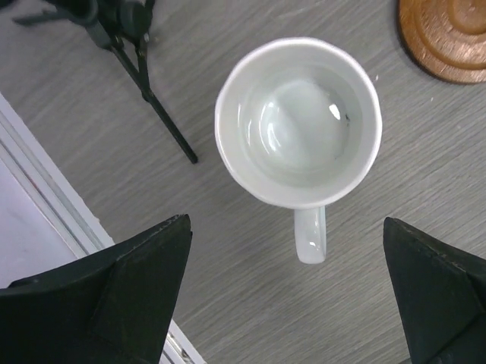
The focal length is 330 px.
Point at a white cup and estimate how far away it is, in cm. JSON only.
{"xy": [308, 147], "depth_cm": 25.9}
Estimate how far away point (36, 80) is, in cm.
28.4
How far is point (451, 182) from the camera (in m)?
0.262
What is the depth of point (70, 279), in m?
0.076
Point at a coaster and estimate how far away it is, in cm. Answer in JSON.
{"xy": [471, 38], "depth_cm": 23.6}
